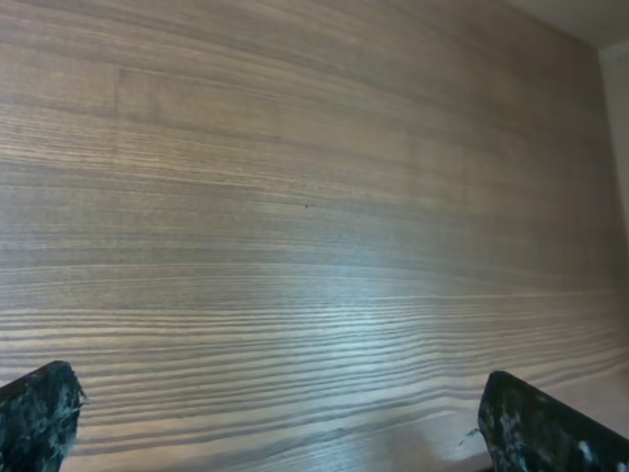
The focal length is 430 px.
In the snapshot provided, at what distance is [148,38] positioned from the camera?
15.77 inches

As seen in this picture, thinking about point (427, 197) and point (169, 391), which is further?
point (427, 197)

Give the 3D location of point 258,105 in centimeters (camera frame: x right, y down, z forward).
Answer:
(-6.1, -14.1, 45.8)

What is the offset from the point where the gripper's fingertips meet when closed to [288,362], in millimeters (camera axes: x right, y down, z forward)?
(-19, 95, 339)

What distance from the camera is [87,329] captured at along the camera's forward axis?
33.6 cm

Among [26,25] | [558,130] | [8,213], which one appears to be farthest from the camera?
[558,130]

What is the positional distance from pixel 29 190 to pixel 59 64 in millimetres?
116

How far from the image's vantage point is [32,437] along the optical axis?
7.6 cm

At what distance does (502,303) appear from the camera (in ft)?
2.09

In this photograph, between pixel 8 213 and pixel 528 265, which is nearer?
pixel 8 213

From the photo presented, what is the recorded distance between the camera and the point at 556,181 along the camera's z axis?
76.7 centimetres

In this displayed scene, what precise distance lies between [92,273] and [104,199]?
64mm

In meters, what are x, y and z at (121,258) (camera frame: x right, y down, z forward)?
(-0.169, 0.020, 0.359)

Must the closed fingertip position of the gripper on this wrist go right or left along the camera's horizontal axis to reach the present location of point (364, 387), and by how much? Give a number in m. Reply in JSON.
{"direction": "right", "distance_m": 0.064}

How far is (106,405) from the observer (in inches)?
13.26

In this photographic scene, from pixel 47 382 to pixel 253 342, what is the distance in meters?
0.34

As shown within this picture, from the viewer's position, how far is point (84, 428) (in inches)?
12.82

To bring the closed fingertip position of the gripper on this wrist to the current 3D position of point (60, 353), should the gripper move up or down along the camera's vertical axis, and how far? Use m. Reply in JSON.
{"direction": "down", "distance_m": 0.060}

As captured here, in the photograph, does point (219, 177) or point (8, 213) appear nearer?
point (8, 213)

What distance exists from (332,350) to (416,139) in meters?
0.31

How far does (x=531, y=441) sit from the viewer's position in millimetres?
80

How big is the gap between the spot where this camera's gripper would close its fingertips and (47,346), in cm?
30.8

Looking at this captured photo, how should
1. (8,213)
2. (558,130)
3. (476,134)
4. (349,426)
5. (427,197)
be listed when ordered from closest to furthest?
(8,213) < (349,426) < (427,197) < (476,134) < (558,130)

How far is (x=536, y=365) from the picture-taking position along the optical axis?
662 mm

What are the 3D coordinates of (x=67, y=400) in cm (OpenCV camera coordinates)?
(-5.3, 3.6, 8.8)

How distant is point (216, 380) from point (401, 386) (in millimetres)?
233

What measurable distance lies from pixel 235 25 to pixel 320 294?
307mm
